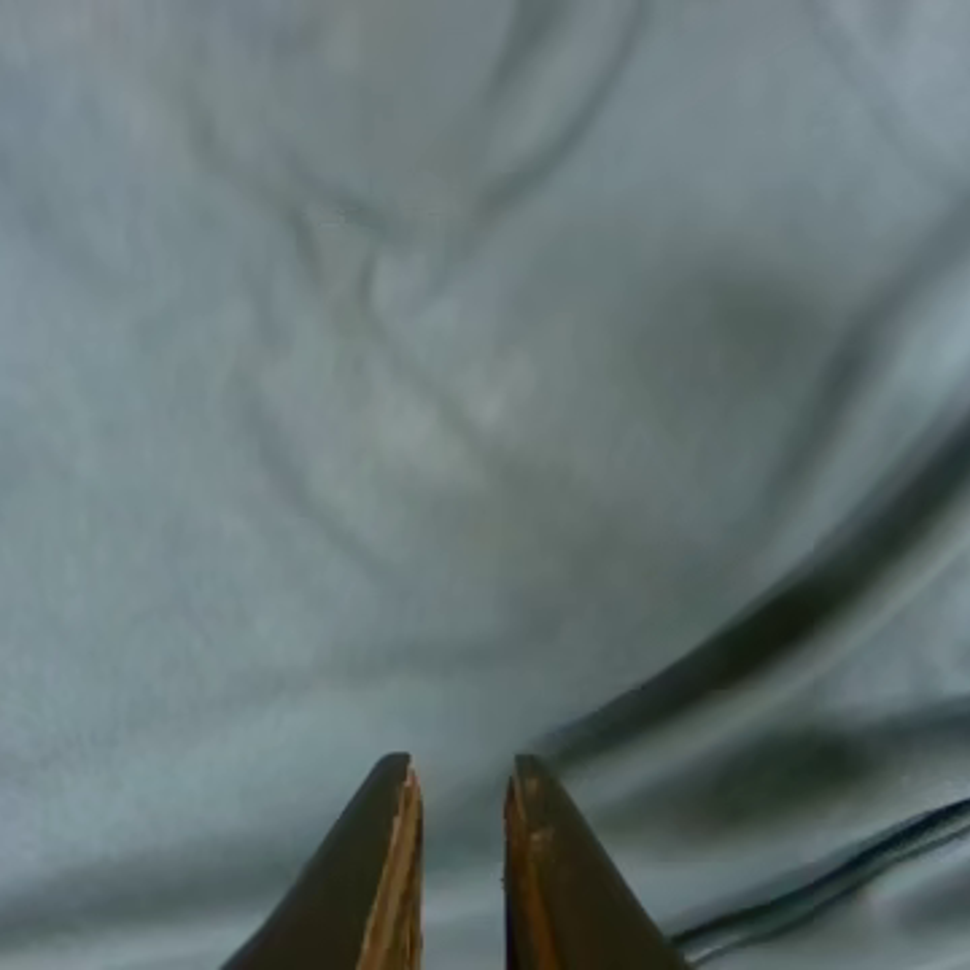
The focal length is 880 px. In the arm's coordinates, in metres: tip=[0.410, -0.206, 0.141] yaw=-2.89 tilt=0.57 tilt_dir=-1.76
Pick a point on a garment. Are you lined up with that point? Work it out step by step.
Garment: at (297, 365)
Going straight down, the gripper lands at: (320, 637)
Offset right in the image ≈ -0.008 m
Offset up in the image ≈ 0.074 m
Image right, in the arm's axes = (cos(yaw), sin(yaw)) = (cos(-2.89), sin(-2.89)) = (-0.969, -0.249)
Image up, in the arm's axes = (-sin(yaw), cos(yaw)) = (0.249, -0.969)
Move = offset right · image right + offset up · image up = -0.008 · (-0.969, -0.249) + 0.074 · (0.249, -0.969) = (0.026, -0.070) m
Goal = tip + move = (0.410, -0.206) + (0.026, -0.070) = (0.436, -0.276) m
Distance to move = √(0.026² + (-0.070)²) = 0.075 m
Lined up (within 0.02 m)? 0.075 ≥ 0.02, so no
